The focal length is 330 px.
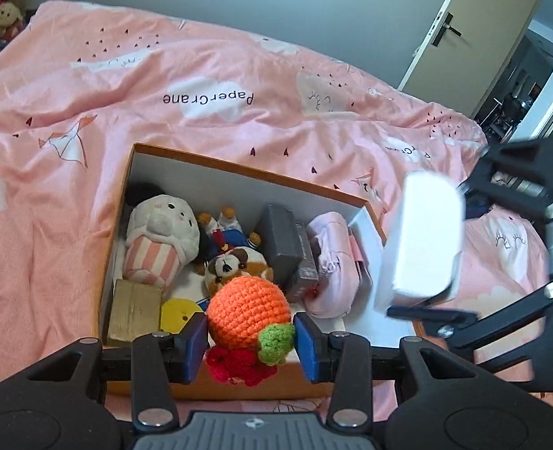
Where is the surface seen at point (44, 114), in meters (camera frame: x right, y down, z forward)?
(-0.370, -0.186, 0.419)

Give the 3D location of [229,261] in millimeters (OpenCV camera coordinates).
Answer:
(-48, 38, 340)

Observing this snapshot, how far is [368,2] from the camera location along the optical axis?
156.1 cm

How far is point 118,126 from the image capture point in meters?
0.47

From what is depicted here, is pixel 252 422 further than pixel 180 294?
No

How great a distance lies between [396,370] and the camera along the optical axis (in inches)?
3.66

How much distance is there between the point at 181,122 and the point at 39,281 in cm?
38.4

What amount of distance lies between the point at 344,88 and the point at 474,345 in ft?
2.96

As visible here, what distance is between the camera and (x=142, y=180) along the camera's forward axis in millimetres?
340

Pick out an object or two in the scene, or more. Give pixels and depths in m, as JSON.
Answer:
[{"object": "box", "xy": [208, 164], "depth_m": 0.345}, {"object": "striped plush toy", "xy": [160, 242], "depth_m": 0.308}, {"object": "pink printed cotton bedspread", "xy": [53, 91], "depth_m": 0.451}, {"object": "orange crocheted yarn ball", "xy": [248, 315], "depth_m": 0.137}]

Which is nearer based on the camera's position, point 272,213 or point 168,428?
point 168,428

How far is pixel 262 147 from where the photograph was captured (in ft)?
1.82

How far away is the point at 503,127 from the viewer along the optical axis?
11.521ft

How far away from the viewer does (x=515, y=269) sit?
587 millimetres

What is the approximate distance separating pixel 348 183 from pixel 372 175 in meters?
0.10

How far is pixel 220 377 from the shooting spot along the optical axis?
13.4 cm

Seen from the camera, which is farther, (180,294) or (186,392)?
(180,294)

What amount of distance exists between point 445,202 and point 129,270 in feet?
0.88
